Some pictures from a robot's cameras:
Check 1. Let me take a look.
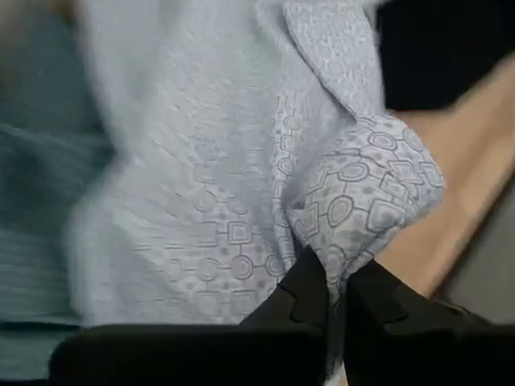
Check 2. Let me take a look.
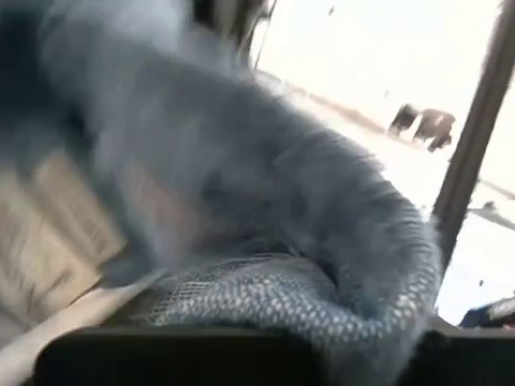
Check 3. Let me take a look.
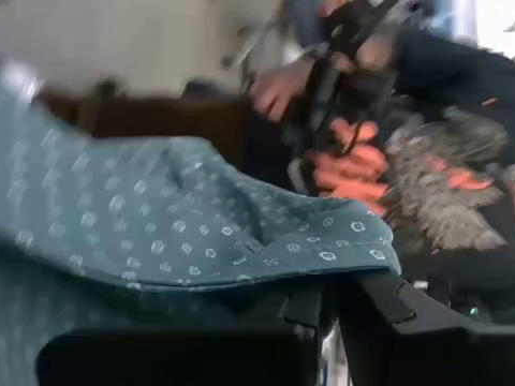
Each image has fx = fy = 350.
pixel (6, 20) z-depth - 1.088 meters
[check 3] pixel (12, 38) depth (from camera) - 1.102 meters
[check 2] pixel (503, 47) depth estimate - 0.416 meters
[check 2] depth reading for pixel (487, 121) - 0.414 meters
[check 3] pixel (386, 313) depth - 0.059 meters
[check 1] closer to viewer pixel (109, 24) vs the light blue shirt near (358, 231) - The light blue shirt near (358, 231)
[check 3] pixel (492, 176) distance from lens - 0.540 meters
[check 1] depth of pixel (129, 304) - 0.221 meters
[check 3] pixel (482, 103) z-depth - 0.562 meters
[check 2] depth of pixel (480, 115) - 0.417 meters
